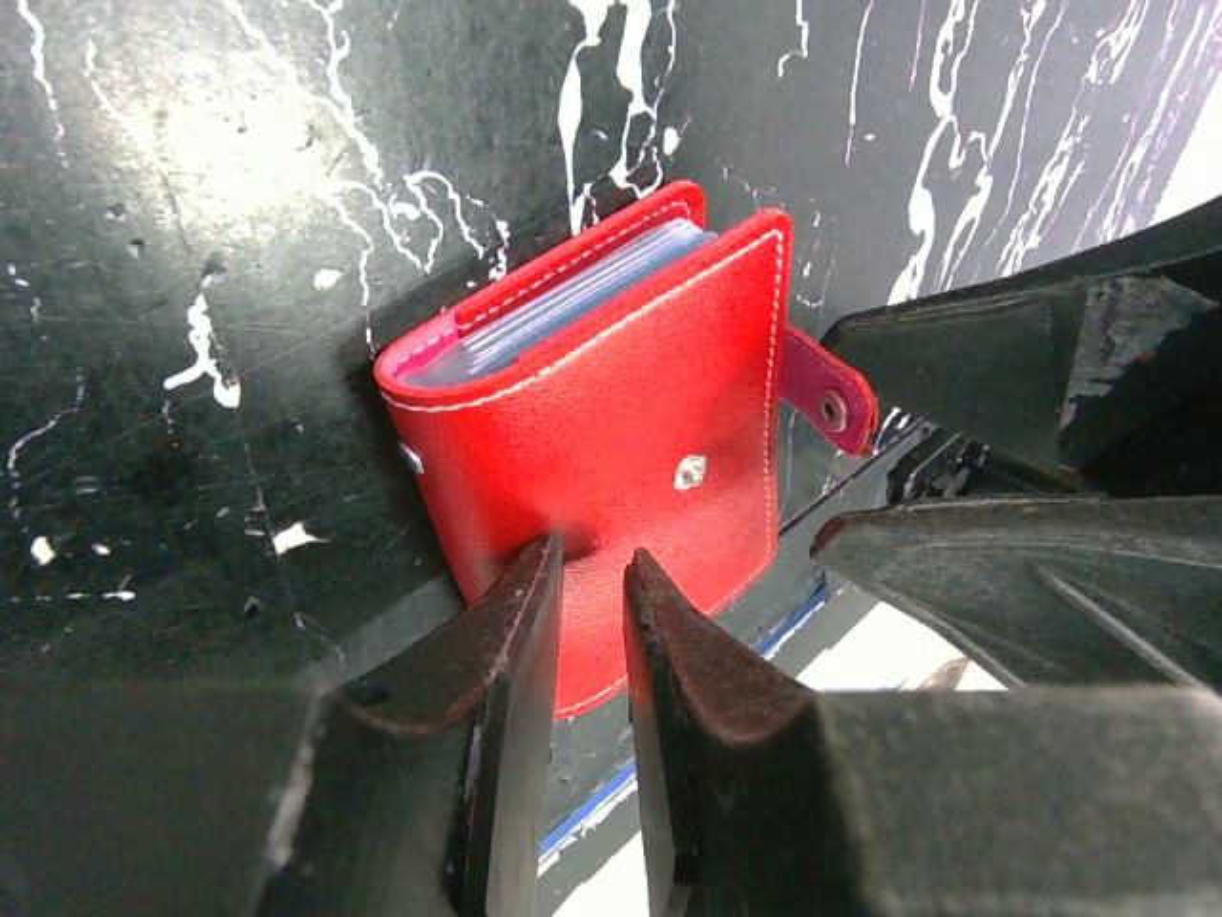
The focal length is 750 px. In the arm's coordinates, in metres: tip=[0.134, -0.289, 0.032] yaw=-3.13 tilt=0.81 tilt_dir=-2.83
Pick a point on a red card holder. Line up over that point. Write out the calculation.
Red card holder: at (625, 438)
Going straight down, the gripper lands at: (585, 557)
Error right in the image ~ 0.008 m
Error up in the image ~ 0.027 m
Image right, in the arm's axes = (cos(yaw), sin(yaw)) = (cos(-3.13), sin(-3.13)) = (-1.000, -0.012)
Image up, in the arm's axes = (-sin(yaw), cos(yaw)) = (0.012, -1.000)
Move = error right * image right + error up * image up = 0.008 * (-1.000, -0.012) + 0.027 * (0.012, -1.000) = (-0.008, -0.027) m
New position = tip + move = (0.134, -0.289) + (-0.008, -0.027) = (0.126, -0.316) m
Length of the move = sqrt((-0.008)**2 + (-0.027)**2) = 0.028 m
Already lined up (within 0.02 m)? 0.028 >= 0.02, so no
